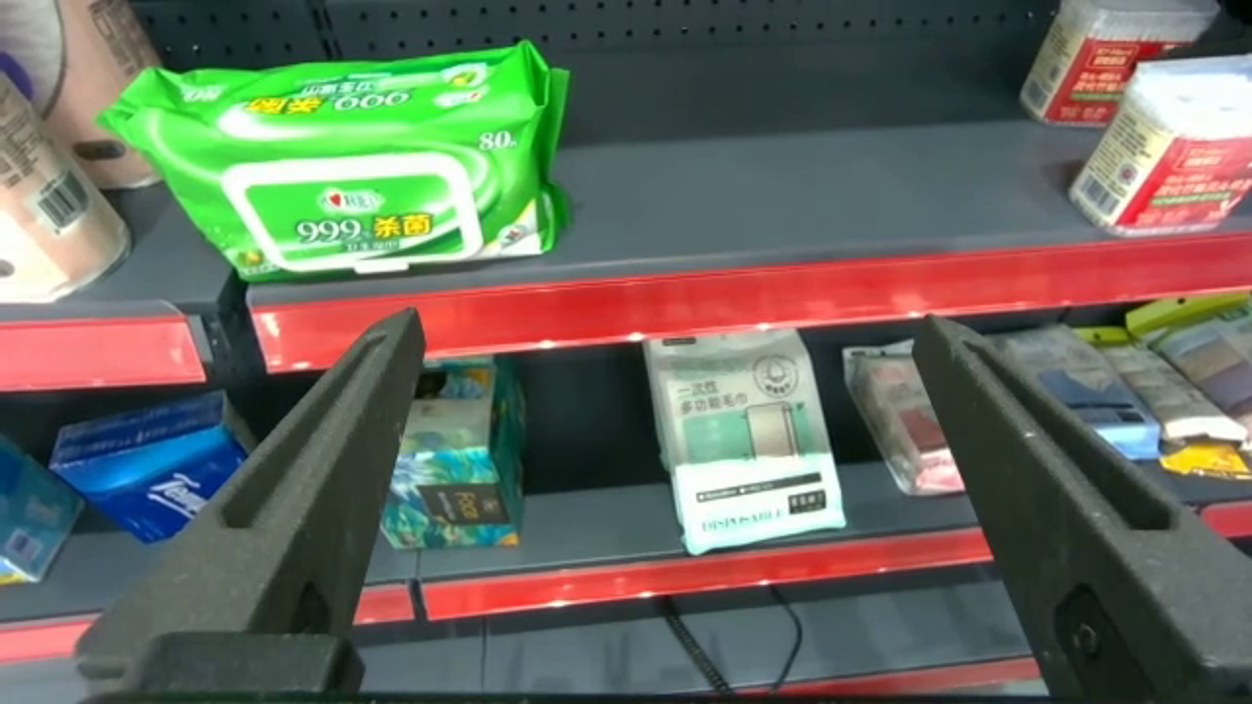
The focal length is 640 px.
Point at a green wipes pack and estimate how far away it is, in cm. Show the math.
Pixel: (345, 145)
Opposite edges: (165, 179), (556, 150)
Size in pixels = sqrt((556 - 165)**2 + (179 - 150)**2) = 392 px
True size ~ 19.1 cm
Distance from the camera = focal length * true size / size in pixels = 640 * 19.1 / 392 = 31.2 cm
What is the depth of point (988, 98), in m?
0.50
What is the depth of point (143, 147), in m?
0.30
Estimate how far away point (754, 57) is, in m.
0.55
